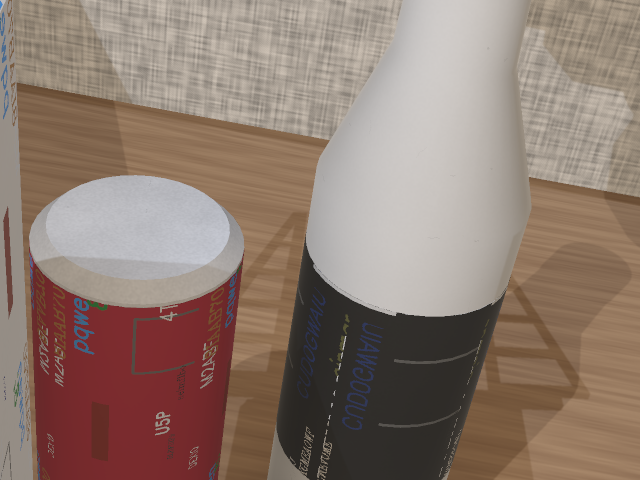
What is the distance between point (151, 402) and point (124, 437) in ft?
0.045

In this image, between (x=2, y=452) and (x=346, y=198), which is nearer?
(x=2, y=452)

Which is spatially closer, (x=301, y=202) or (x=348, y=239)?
(x=348, y=239)

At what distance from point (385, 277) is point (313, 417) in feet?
0.200

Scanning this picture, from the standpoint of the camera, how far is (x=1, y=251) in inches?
5.93

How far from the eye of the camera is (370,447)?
292mm

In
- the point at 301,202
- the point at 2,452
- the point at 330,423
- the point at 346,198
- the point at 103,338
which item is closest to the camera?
the point at 2,452

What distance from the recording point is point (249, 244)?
0.475 metres

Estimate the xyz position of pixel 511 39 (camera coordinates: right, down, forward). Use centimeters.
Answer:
(4.6, -4.8, 23.8)

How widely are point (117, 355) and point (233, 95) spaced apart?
41.5cm

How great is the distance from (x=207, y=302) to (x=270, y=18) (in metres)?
0.393

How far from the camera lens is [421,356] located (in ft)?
0.891

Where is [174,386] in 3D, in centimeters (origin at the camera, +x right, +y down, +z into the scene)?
(-3.6, 3.6, 24.7)

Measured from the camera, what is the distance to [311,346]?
28.6cm

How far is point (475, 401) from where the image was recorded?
16.05 inches

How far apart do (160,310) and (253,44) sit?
0.406 metres

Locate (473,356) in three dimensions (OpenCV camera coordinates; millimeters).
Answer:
(44, 33, 283)

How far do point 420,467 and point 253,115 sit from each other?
1.240ft

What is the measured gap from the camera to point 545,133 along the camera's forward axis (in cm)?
62.2

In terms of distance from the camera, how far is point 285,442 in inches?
12.41

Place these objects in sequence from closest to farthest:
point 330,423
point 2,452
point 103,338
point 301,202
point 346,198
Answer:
point 2,452 → point 103,338 → point 346,198 → point 330,423 → point 301,202

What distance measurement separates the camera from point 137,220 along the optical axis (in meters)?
0.248
